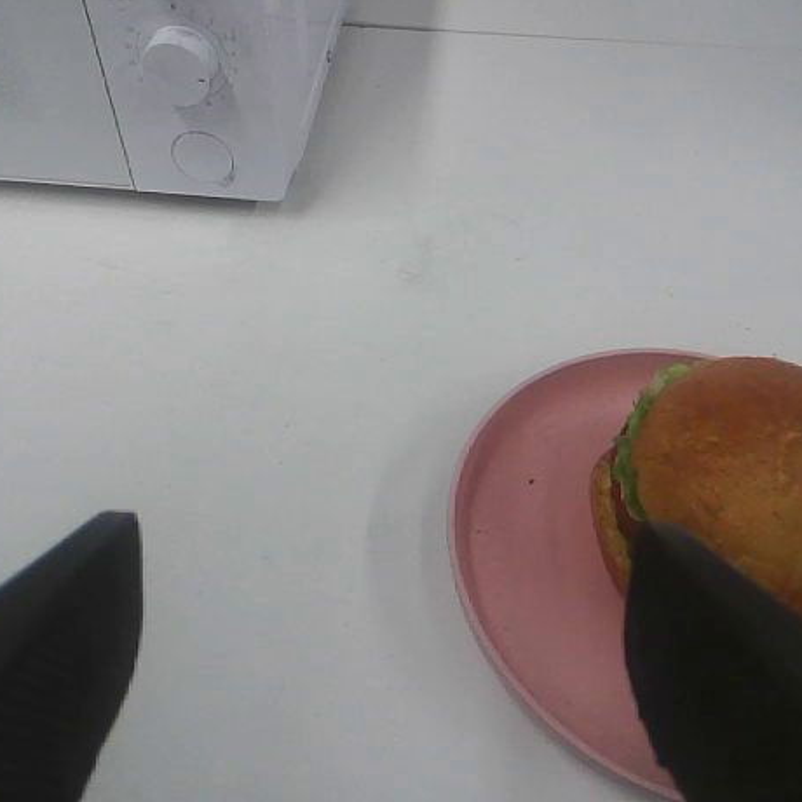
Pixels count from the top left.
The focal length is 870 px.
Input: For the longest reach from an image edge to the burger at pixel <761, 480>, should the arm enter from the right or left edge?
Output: left
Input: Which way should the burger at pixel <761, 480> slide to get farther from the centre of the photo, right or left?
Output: right
